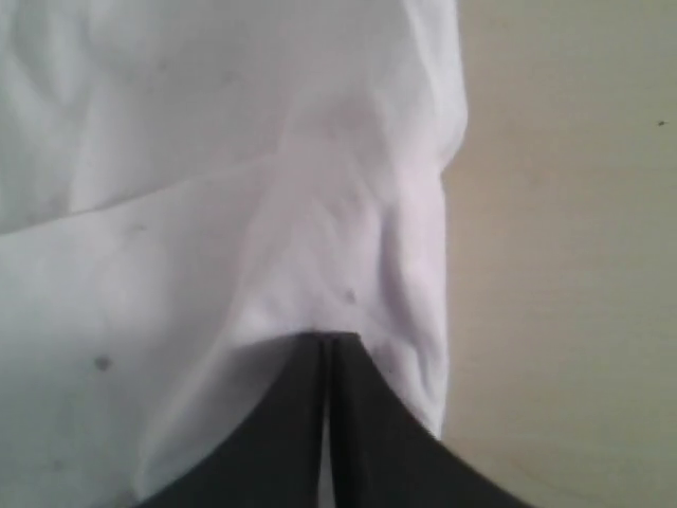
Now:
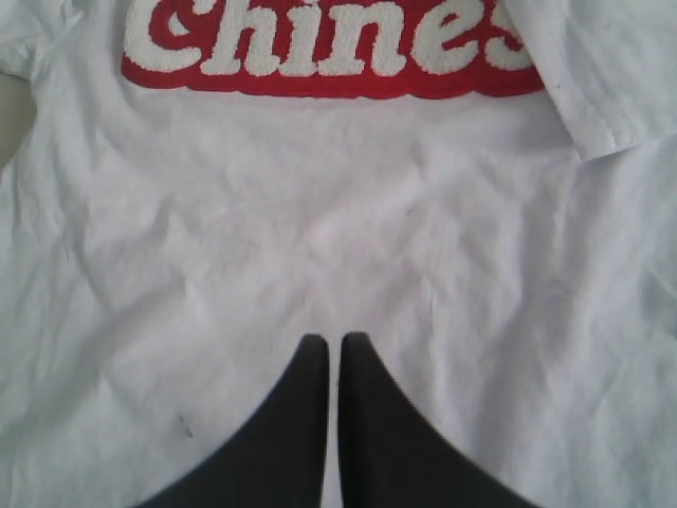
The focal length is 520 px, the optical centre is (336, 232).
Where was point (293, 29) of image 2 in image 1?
out of view
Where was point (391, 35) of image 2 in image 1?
out of view
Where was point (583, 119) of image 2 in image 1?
out of view
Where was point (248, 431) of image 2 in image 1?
on the gripper
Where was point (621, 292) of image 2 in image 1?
out of view
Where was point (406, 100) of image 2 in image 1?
out of view
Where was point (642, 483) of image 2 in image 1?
out of view
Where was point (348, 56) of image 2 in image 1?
out of view
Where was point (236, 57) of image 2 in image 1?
out of view
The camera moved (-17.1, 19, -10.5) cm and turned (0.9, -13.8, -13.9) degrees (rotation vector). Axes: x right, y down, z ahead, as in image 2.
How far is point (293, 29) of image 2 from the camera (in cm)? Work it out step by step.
In image 1: out of view, so can't triangulate
Depth by eye ≈ 30.1 cm
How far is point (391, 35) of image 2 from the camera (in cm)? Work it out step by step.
In image 1: out of view, so can't triangulate
Depth by eye ≈ 27.7 cm
